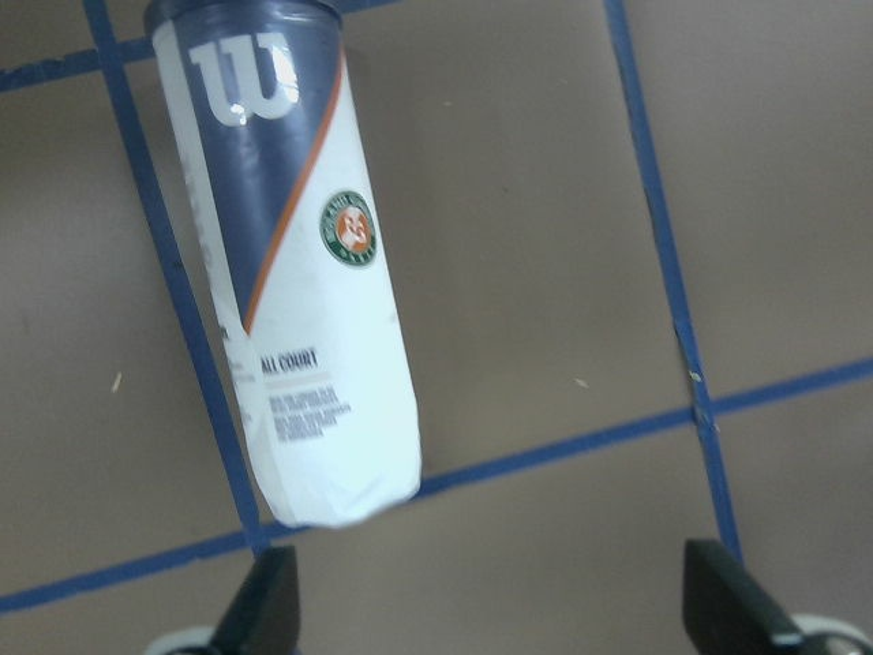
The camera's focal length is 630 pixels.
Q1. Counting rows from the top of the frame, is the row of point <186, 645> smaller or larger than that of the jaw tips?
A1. The row number is larger for point <186, 645>.

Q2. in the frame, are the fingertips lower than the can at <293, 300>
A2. Yes.

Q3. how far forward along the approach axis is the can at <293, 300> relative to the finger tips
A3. 0.081 meters in the pointing direction.

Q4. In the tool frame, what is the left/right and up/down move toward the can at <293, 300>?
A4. You'd move 0.067 meters left and 0.060 meters up.

